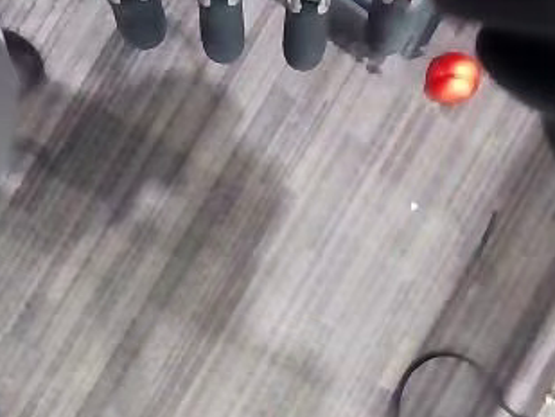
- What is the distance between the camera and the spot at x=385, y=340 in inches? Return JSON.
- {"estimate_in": 29}
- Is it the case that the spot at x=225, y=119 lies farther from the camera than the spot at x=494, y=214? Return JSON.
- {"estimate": false}
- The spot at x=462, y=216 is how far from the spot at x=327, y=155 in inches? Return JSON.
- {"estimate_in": 8}
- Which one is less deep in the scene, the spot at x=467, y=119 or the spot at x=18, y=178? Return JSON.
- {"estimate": "spot at x=18, y=178"}
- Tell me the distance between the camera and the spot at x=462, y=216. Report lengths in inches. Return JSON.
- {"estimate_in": 29}
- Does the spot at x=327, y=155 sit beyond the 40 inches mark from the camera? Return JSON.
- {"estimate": false}
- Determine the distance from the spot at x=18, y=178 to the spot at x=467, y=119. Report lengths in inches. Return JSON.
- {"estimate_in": 21}
